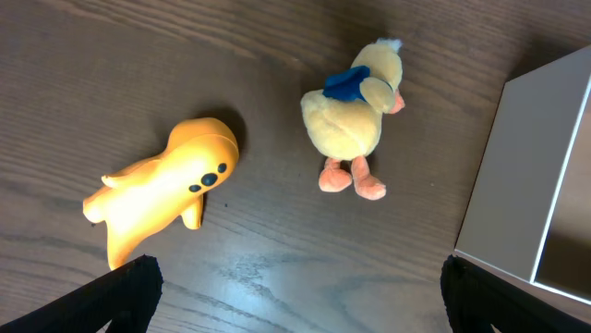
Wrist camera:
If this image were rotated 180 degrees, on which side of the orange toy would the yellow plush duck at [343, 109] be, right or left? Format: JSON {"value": "left"}
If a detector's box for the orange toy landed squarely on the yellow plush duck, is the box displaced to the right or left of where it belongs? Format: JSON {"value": "right"}
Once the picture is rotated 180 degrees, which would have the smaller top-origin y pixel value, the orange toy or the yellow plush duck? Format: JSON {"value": "the orange toy"}
